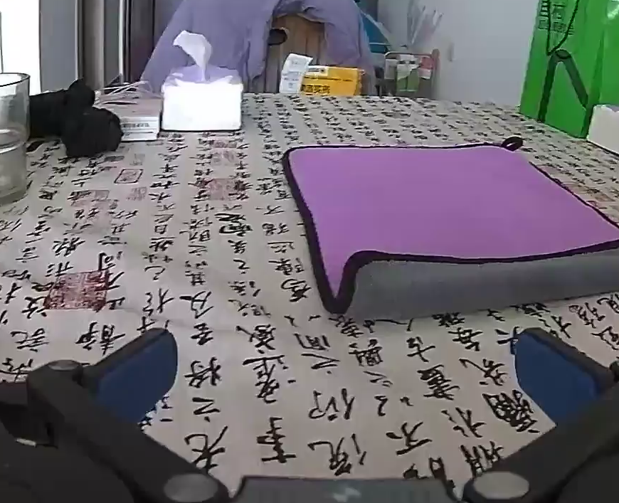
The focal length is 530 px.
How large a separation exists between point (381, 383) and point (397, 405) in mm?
16

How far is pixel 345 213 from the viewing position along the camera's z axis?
1.437ft

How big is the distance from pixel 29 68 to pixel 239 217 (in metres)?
2.77

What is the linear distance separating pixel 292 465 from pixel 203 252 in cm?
19.7

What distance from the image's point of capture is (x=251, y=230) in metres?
0.41

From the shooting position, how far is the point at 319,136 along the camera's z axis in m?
0.66

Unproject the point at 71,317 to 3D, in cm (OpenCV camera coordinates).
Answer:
(-13.9, 4.1, 28.8)

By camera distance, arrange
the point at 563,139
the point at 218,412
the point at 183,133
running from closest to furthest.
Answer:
the point at 218,412 < the point at 183,133 < the point at 563,139

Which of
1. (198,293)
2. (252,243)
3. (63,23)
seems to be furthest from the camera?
(63,23)

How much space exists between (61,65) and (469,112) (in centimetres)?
295.5

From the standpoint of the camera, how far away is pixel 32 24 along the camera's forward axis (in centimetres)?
242.2

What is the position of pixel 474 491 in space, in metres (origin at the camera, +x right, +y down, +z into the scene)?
(0.020, 0.031, 0.060)

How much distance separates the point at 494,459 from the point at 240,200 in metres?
0.31

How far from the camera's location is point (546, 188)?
51.8 cm

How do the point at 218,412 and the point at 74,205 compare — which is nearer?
the point at 218,412

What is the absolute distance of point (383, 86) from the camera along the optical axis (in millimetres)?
2259

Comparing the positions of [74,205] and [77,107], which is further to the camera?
[77,107]

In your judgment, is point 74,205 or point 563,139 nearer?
point 74,205

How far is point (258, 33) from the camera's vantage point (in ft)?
3.85

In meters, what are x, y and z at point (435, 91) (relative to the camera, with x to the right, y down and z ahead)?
(0.574, -0.732, 2.318)

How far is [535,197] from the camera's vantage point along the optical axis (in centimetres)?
49.4

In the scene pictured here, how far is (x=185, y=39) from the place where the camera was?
61.3 centimetres

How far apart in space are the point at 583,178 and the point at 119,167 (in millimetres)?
529
